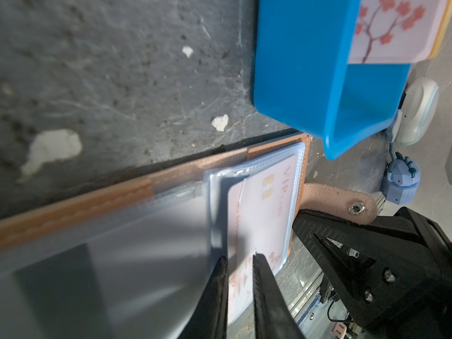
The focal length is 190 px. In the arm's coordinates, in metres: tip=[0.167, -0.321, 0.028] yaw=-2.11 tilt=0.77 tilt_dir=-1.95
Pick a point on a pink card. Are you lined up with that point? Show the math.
Pink card: pixel (260, 211)
Going straight down, the gripper lands at: (230, 258)
Offset right in the image ≈ 0.022 m
Offset up in the image ≈ 0.017 m
Image right, in the arm's axes = (cos(yaw), sin(yaw)) = (cos(-2.11), sin(-2.11)) = (-0.513, -0.858)
Image up, in the arm's axes = (-sin(yaw), cos(yaw)) = (0.858, -0.513)
Move = offset right * image right + offset up * image up = 0.022 * (-0.513, -0.858) + 0.017 * (0.858, -0.513) = (0.003, -0.028) m
New position = tip + move = (0.167, -0.321) + (0.003, -0.028) = (0.170, -0.349) m
Length of the move = sqrt(0.003^2 + (-0.028)^2) = 0.028 m
Lined up (within 0.02 m)? 0.028 >= 0.02, so no
